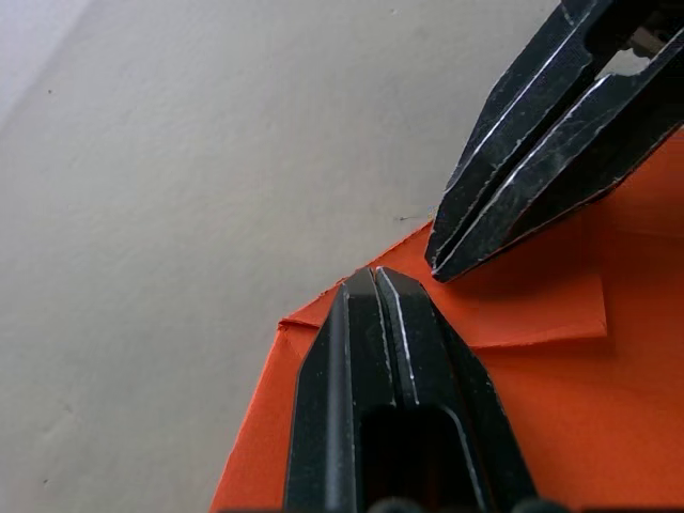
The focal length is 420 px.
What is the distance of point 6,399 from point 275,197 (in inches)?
3.38

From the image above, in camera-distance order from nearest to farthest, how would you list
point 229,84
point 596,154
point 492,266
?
point 596,154
point 492,266
point 229,84

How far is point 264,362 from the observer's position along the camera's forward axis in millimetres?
101

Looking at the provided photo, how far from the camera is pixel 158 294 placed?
11.3 cm

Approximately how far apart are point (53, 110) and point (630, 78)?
16.8 cm

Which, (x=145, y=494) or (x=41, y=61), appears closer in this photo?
(x=145, y=494)

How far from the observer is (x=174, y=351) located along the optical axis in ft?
0.345

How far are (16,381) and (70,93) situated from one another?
9.9 centimetres

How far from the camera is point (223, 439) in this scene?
93 mm

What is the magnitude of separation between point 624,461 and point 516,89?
0.250 feet

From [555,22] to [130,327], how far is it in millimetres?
122

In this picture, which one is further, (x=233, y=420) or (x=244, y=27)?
(x=244, y=27)

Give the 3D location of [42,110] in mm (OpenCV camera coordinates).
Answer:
(-105, -50, 145)

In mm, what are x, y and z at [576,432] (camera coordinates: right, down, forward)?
(46, 35, 81)

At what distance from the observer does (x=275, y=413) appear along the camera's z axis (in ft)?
0.296

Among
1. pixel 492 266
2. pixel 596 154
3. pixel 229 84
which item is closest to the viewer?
pixel 596 154

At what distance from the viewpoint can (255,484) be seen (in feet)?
0.275

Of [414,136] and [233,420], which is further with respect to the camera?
[414,136]

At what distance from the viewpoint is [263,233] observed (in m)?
0.118

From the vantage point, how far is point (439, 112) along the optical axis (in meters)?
0.129

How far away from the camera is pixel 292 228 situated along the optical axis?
117 mm

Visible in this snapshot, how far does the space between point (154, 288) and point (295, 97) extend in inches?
2.91

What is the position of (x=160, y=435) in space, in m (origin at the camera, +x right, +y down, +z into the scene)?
(-0.042, 0.042, 0.096)
